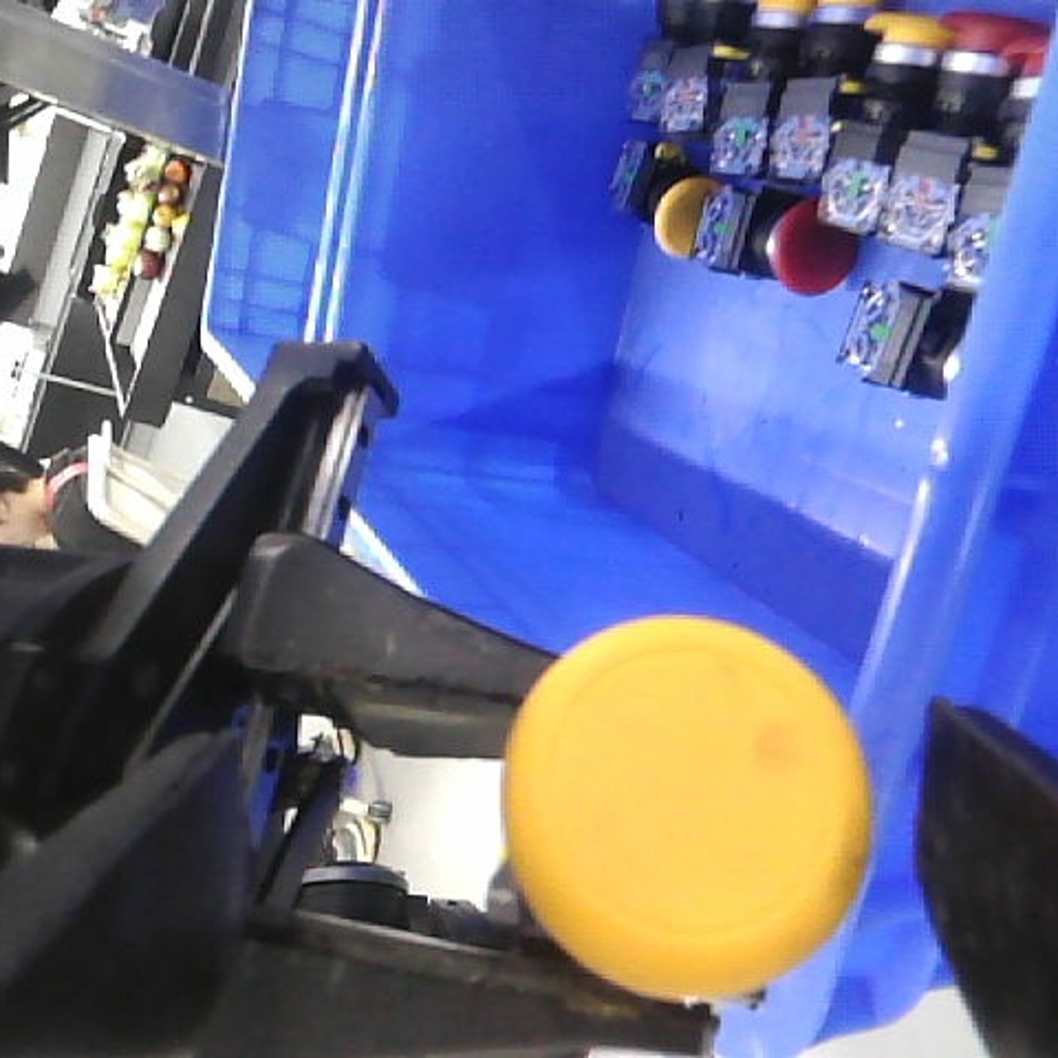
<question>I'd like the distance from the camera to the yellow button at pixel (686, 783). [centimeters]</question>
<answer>10.0</answer>
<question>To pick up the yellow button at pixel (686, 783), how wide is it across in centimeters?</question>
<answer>3.4</answer>
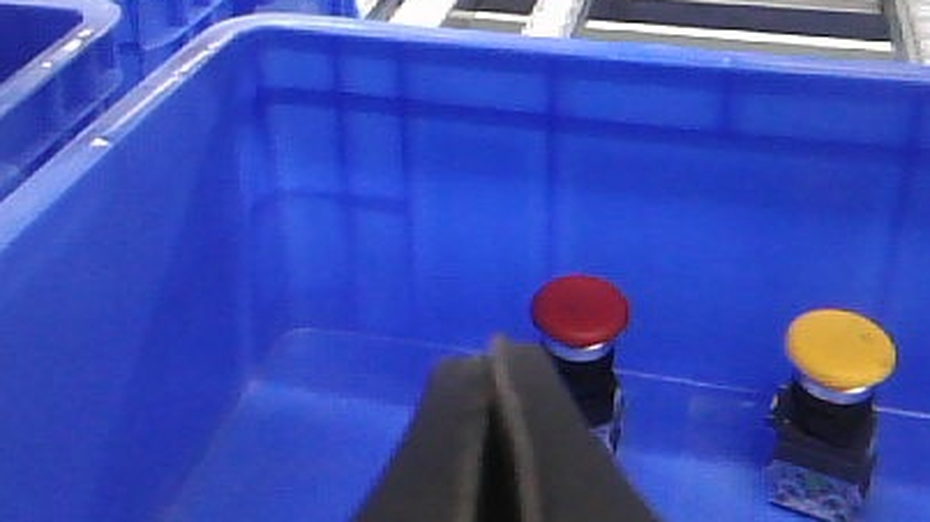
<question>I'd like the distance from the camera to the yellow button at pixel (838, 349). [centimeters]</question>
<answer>40.1</answer>
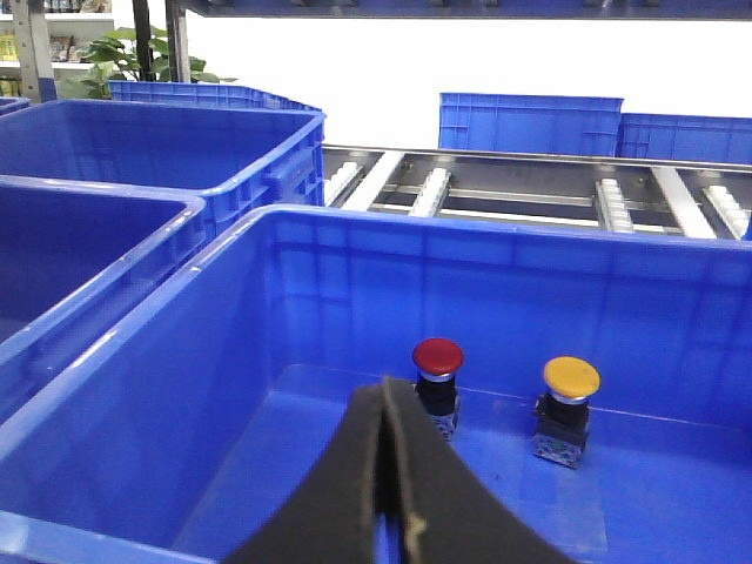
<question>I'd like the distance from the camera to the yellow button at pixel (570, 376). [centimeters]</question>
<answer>40.0</answer>
